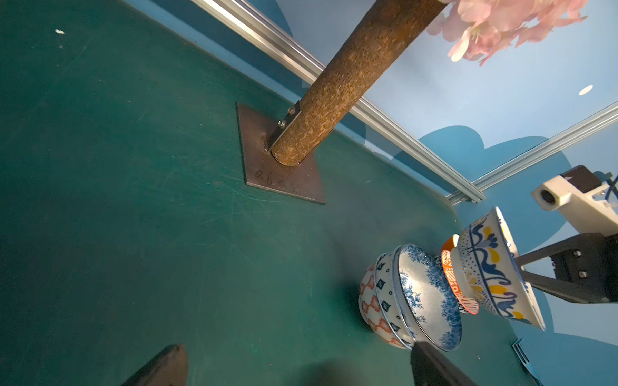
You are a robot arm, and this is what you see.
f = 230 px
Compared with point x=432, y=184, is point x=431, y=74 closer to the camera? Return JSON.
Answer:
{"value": true}
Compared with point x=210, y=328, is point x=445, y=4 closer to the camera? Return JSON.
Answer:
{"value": false}
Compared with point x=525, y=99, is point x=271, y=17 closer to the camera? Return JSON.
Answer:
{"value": true}
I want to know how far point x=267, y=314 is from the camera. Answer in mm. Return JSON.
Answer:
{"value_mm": 218}
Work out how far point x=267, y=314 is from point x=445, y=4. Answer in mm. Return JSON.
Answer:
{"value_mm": 305}
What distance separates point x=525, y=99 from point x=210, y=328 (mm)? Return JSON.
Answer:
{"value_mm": 789}
